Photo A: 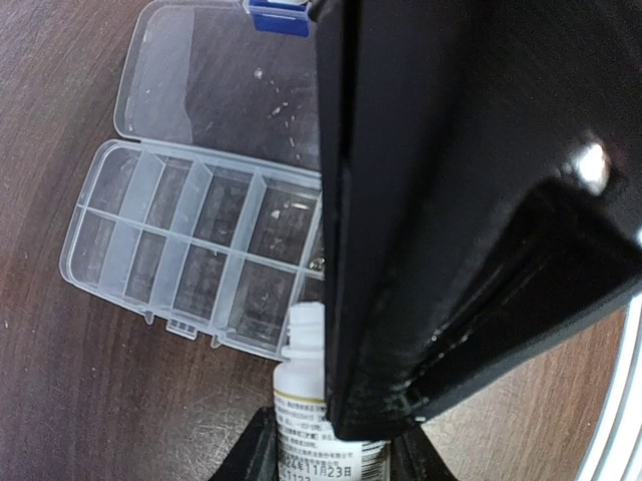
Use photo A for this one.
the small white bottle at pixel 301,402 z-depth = 7.5 centimeters
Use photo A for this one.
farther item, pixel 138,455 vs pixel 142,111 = pixel 142,111
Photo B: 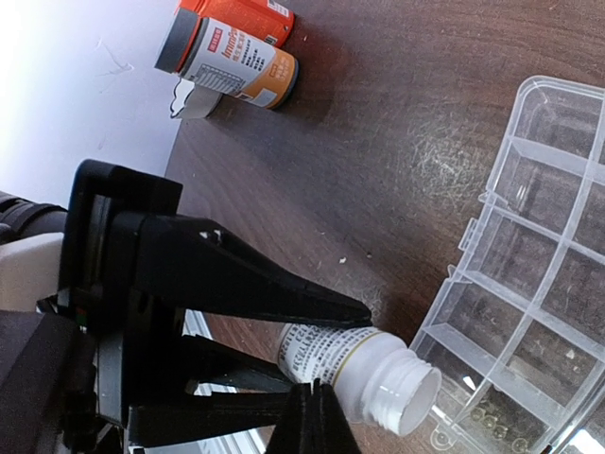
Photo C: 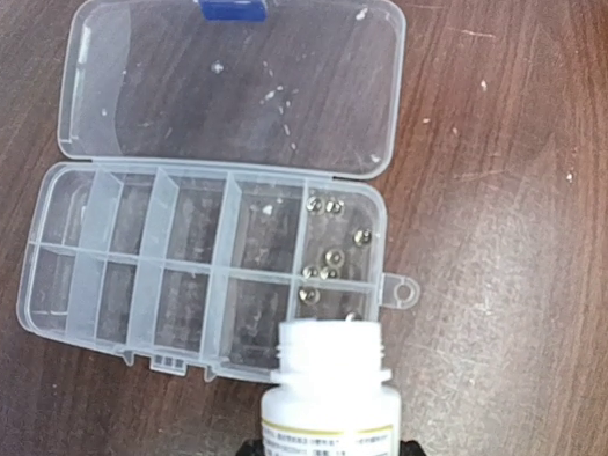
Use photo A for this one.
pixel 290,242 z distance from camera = 13.3 centimeters
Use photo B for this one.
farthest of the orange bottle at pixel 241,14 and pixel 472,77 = the orange bottle at pixel 241,14
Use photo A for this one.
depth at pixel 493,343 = 5.4 centimeters
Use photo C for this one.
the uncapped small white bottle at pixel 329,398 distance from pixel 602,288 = 13.1 centimeters
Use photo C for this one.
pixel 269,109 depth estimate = 15.1 centimeters
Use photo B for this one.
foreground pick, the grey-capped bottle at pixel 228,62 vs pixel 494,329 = pixel 494,329
